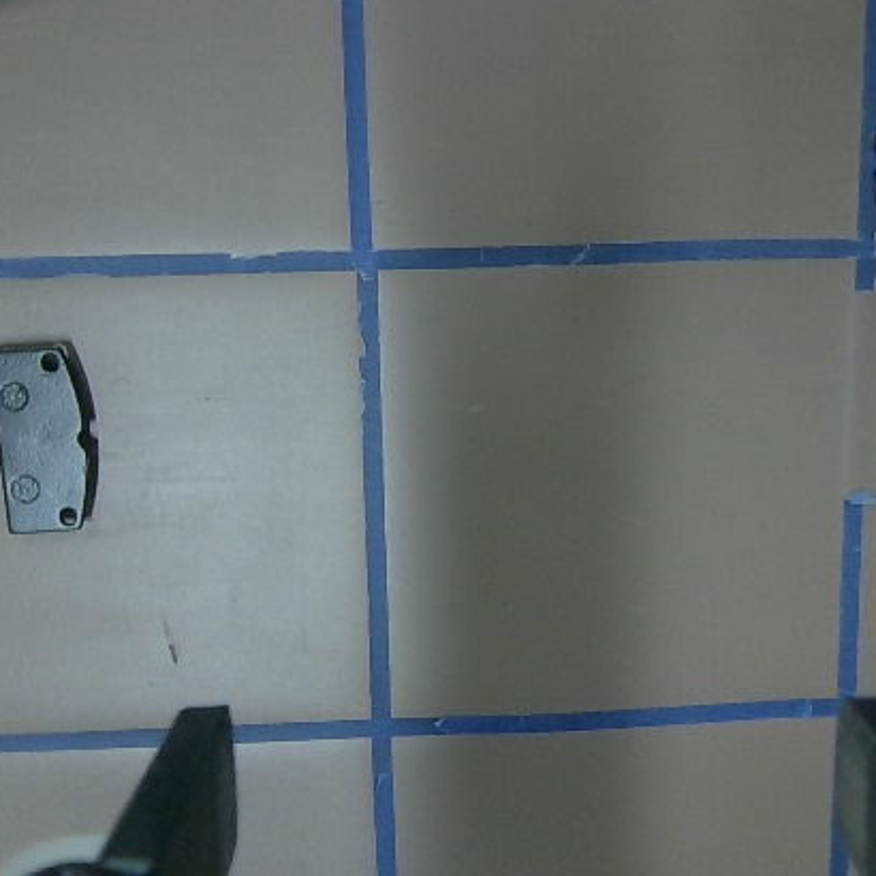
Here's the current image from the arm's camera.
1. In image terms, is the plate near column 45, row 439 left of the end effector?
yes
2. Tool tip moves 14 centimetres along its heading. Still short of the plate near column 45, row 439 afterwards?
yes
